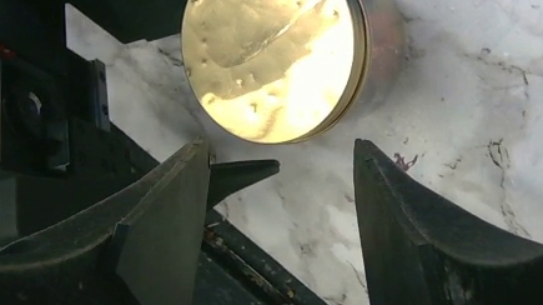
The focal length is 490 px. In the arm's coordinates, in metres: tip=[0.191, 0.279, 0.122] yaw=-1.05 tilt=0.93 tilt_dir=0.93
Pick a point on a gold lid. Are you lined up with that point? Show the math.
Gold lid: at (273, 41)
Where the gripper would land if lowered straight down: (390, 119)
Offset right in the picture ≈ -0.025 m
Offset up in the picture ≈ 0.036 m
Picture right, in the arm's axes = (cos(yaw), sin(yaw)) = (cos(-1.05), sin(-1.05)) = (0.498, -0.867)
Picture up, in the arm's axes = (-sin(yaw), cos(yaw)) = (0.867, 0.498)
Move = offset right × picture right + offset up × picture up = -0.025 × (0.498, -0.867) + 0.036 × (0.867, 0.498) = (0.019, 0.040) m
Target = tip + move = (0.191, 0.279) + (0.019, 0.040) = (0.210, 0.319) m
Length of the move = √(0.019² + 0.040²) = 0.044 m
Lined up (within 0.02 m)? 0.044 ≥ 0.02, so no
